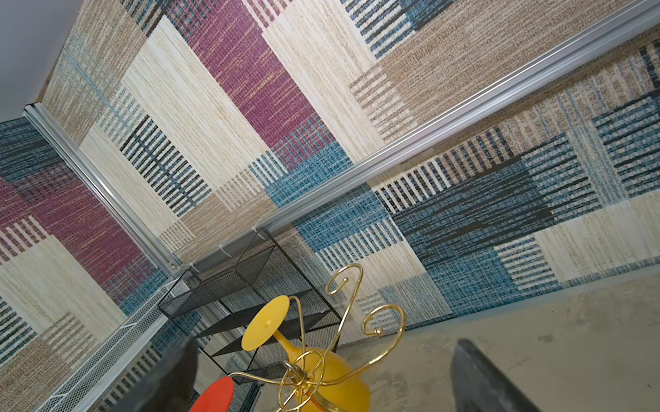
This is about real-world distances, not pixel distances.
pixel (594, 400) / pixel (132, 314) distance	938 mm
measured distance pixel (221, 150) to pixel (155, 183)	242 mm
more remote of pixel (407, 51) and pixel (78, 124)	pixel (78, 124)
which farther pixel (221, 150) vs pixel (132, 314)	pixel (132, 314)
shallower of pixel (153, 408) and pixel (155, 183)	pixel (153, 408)
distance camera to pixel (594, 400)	449 mm
